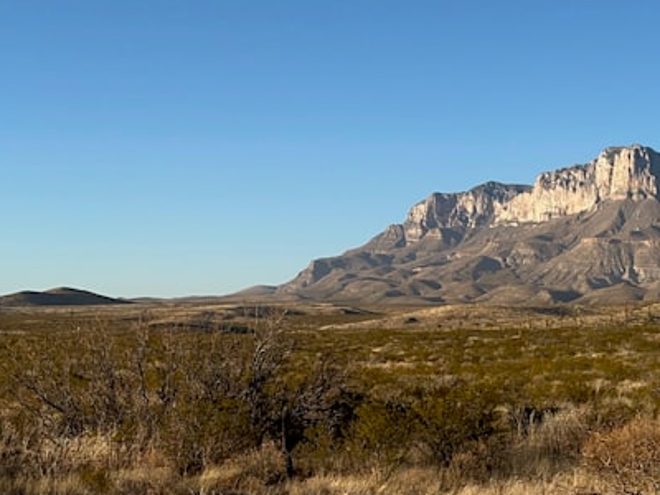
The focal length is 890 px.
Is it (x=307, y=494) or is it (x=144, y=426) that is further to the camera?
(x=144, y=426)

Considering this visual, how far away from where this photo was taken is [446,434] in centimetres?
1364

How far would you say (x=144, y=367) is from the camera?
669 inches

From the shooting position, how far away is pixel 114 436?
14859mm

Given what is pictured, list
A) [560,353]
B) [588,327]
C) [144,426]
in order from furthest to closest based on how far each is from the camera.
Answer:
[588,327]
[560,353]
[144,426]

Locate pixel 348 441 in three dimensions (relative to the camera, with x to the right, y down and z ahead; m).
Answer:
(0.33, 3.00, 13.65)

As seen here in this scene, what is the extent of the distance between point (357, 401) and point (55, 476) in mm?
5209

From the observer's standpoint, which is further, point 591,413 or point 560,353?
point 560,353

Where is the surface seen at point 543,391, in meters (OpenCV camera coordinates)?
(5.84, 3.95, 23.52)

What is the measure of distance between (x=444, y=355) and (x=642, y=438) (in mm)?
34593

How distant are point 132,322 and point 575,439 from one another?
9478mm

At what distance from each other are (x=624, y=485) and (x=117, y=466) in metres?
8.46

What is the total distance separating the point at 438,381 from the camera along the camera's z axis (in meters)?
28.5

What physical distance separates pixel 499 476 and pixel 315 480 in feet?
8.42

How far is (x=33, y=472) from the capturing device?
13479 mm

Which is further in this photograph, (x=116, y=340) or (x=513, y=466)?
(x=116, y=340)

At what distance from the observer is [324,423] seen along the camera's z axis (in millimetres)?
14606

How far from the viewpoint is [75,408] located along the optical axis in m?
16.7

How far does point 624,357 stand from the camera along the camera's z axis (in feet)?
125

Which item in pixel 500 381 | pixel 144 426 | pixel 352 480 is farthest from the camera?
pixel 500 381

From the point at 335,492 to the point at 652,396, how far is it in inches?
437

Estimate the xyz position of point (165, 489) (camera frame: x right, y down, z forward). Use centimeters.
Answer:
(-216, 328, 1230)

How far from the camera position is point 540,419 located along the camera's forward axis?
57.2ft
